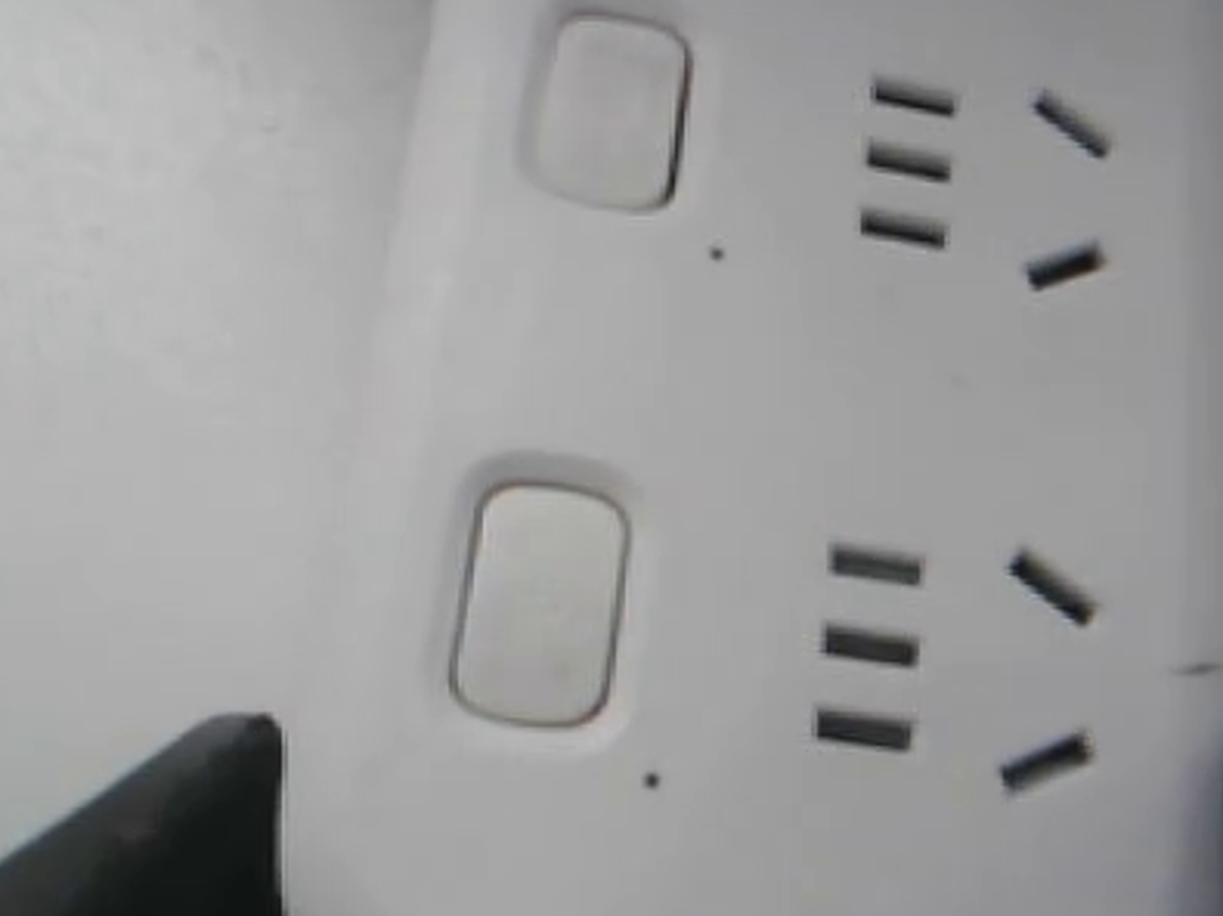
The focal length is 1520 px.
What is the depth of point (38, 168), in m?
0.141
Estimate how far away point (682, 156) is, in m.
0.123
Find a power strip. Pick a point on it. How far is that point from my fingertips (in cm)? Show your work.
Where the fingertips would meet: at (768, 894), depth ≈ 12.0 cm
Power strip: at (763, 728), depth ≈ 11.2 cm
Forward = object depth - fingertip depth = 11.2 - 12.0 = -0.8 cm
Right of the fingertips ≈ 0.0 cm
Down from the fingertips ≈ -1.4 cm
Distance = √(forward² + right² + down²) = √((-0.8)² + 0.0² + (-1.4)²) = 1.6 cm
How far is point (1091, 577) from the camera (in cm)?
12.1
